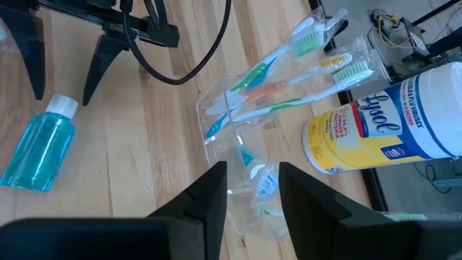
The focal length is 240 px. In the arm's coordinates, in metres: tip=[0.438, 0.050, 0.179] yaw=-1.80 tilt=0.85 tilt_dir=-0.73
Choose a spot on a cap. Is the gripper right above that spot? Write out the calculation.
Cap: pixel (63, 105)
Spot straight below the gripper: (159, 198)
Gap right in the picture ≈ -0.106 m
Gap up in the picture ≈ 0.082 m
Picture right, in the arm's axes = (cos(yaw), sin(yaw)) = (cos(-1.80), sin(-1.80)) = (-0.227, -0.974)
Picture up, in the arm's axes = (-sin(yaw), cos(yaw)) = (0.974, -0.227)
Move = gap right × picture right + gap up × picture up = -0.106 × (-0.227, -0.974) + 0.082 × (0.974, -0.227) = (0.104, 0.085) m
Target = tip + move = (0.438, 0.050) + (0.104, 0.085) = (0.542, 0.135) m
Length of the move = √(0.104² + 0.085²) = 0.134 m
Lined up (within 0.02 m)? 0.134 ≥ 0.02, so no
